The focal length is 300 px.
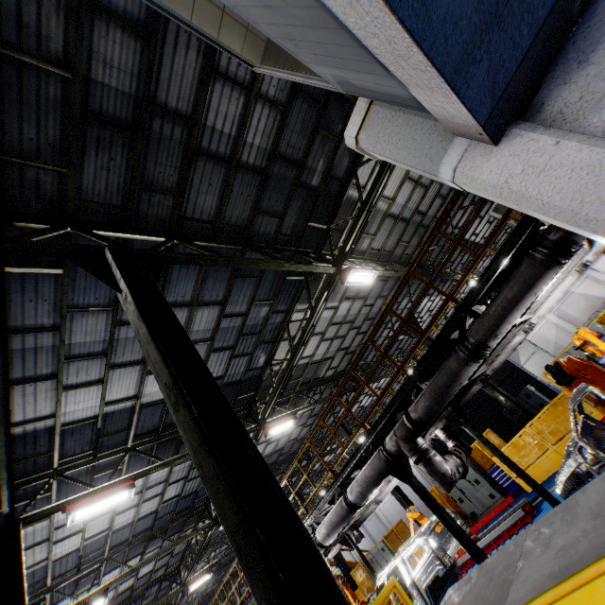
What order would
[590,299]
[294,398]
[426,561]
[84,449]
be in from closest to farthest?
[426,561] → [84,449] → [294,398] → [590,299]

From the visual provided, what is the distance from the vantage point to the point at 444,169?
275 cm

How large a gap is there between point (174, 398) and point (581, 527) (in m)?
3.20

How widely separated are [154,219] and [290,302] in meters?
5.60

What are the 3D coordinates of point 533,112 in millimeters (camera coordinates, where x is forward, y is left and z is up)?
(2389, -1825, 1504)

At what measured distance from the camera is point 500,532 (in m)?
9.66

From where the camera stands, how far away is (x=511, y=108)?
2.25 m

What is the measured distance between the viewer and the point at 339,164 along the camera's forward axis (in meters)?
8.69

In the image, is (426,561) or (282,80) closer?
(282,80)

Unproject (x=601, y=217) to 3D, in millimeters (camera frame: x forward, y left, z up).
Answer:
(2033, -2011, 569)

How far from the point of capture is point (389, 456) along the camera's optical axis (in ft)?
21.9

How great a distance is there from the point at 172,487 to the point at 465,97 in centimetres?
1642

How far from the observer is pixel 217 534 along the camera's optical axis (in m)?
21.1

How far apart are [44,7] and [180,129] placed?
215 cm

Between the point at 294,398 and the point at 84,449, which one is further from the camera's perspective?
the point at 294,398

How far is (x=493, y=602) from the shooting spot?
1177 millimetres

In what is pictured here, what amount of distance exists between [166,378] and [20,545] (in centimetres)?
795

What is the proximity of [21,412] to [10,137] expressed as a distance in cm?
609

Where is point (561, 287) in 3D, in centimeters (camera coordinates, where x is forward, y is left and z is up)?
(812, -694, 39)

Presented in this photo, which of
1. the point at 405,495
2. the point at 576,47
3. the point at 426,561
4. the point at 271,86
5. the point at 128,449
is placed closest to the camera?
the point at 576,47

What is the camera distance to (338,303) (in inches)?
517

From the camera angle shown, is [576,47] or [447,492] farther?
[447,492]

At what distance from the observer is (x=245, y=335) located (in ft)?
34.2
